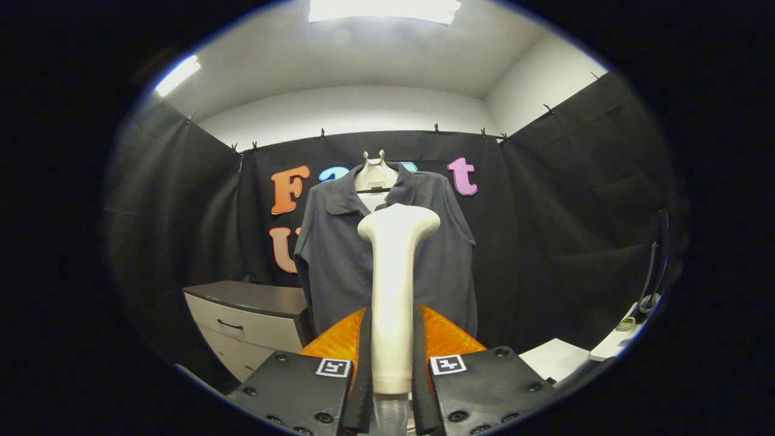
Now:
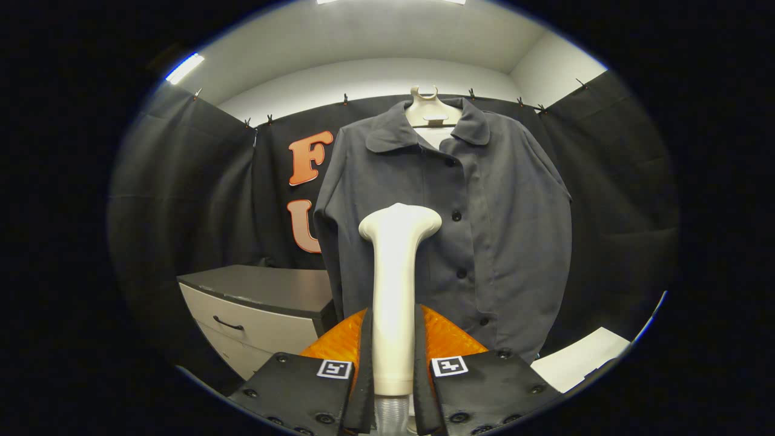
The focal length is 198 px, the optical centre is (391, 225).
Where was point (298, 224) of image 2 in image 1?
[278, 248]
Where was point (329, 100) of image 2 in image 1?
[308, 133]
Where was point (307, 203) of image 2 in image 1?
[287, 231]
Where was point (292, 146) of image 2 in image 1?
[274, 177]
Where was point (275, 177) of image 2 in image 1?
[258, 203]
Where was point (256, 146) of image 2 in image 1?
[241, 172]
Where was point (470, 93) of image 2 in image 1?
[435, 128]
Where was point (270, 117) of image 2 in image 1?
[254, 144]
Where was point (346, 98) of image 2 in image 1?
[323, 133]
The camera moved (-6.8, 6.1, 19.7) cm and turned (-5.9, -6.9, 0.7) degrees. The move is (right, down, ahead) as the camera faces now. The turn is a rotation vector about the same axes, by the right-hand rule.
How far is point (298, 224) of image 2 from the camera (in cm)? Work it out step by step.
Same point in image 1: (278, 248)
Lens distortion: too large to triangulate
Depth: about 106.4 cm
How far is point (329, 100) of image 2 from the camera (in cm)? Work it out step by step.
Same point in image 1: (308, 133)
Lens distortion: too large to triangulate
Depth: about 113.1 cm
